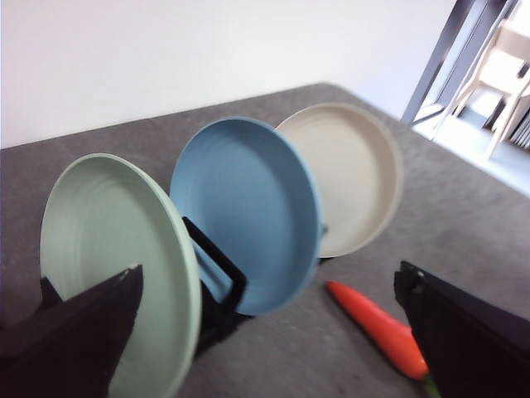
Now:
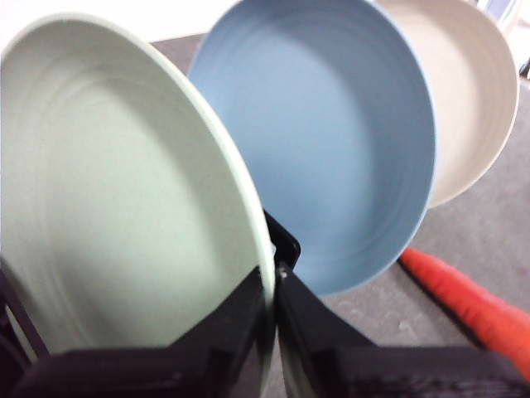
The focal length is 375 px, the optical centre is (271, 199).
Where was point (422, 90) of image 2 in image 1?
[312, 188]
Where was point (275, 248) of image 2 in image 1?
[232, 280]
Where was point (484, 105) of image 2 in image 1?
[383, 182]
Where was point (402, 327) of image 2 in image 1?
[325, 338]
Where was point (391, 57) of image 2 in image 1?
[298, 166]
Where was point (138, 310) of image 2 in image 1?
[143, 314]
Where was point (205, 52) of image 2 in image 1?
[190, 147]
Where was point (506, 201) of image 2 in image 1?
[419, 247]
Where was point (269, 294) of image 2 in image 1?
moved
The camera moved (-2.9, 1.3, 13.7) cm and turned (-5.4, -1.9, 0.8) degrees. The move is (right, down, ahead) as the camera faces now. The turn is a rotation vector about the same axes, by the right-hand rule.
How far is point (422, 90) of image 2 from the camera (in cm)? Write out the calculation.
In image 1: (312, 188)
Lens distortion: small
Without the rotation = (312, 188) rotated by (5.4, 1.9, -0.8) degrees = (325, 152)
Shift in x = 325 - 422 = -97 px
Pixels from centre = 325 - 271 = 54 px
Depth = (focal length * move right - pixels from centre * move ahead) / shift = (375 * (-2.9) - 54 * 13.7) / (-97) = (-1087.5 - 739.8) / (-97) = -1827.3 / (-97) = 18.8 cm
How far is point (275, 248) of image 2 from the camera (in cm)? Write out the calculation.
In image 1: (232, 280)
Lens distortion: small
Without the rotation = (232, 280) rotated by (5.4, 1.9, -0.8) degrees = (246, 244)
Shift in x = 246 - 275 = -29 px
Pixels from centre = 246 - 271 = -25 px
Depth = (focal length * move right - pixels from centre * move ahead) / shift = (375 * (-2.9) - (-25) * 13.7) / (-29) = (-1087.5 - (-342.5)) / (-29) = -745 / (-29) = 25.7 cm
